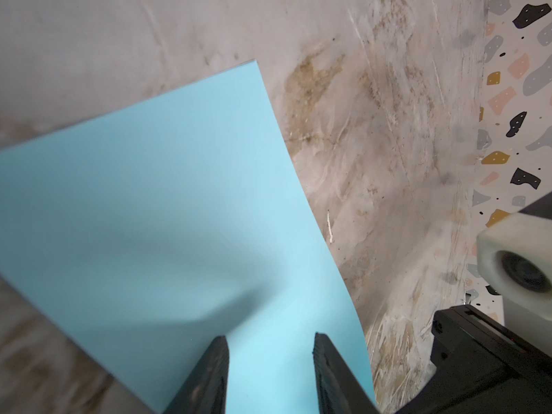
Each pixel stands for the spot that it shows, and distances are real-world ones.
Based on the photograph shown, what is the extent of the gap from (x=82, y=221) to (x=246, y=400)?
0.326 feet

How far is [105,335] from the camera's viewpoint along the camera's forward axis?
66 millimetres

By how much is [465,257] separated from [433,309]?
0.707 feet

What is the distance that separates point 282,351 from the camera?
0.389 ft

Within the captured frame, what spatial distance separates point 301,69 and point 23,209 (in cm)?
11.4

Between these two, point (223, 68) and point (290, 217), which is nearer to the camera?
point (223, 68)

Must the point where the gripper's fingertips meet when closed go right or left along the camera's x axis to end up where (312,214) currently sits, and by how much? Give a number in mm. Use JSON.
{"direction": "right", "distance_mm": 23}

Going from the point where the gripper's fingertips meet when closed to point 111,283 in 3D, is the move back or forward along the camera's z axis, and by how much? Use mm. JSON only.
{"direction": "back", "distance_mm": 25}

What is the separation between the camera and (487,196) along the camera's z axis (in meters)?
0.52

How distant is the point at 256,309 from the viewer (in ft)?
0.34

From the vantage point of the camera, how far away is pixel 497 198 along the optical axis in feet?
1.66

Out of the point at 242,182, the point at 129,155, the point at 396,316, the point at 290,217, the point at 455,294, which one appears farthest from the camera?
the point at 455,294

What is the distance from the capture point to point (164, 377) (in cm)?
7.8

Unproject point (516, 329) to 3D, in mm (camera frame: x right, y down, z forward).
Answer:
(137, 65, 133)

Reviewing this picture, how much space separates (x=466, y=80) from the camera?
0.35m

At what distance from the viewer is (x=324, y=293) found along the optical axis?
14.2cm

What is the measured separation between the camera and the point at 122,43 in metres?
0.07

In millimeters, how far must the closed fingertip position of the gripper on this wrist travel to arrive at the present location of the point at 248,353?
17

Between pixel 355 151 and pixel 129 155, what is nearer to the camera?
pixel 129 155

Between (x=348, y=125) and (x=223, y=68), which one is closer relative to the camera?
(x=223, y=68)

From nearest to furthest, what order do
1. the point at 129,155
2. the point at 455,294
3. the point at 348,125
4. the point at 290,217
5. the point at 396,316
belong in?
1. the point at 129,155
2. the point at 290,217
3. the point at 348,125
4. the point at 396,316
5. the point at 455,294

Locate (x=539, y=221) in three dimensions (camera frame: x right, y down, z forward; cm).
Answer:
(10.7, 0.6, 9.7)

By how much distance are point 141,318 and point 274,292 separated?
5.8 centimetres

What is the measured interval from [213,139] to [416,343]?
1.105 ft

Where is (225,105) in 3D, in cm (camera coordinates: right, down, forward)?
(-1.9, -3.6, 8.9)

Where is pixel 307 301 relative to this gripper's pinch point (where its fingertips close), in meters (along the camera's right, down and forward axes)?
(0.021, -0.005, 0.039)

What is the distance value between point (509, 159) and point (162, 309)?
66.1cm
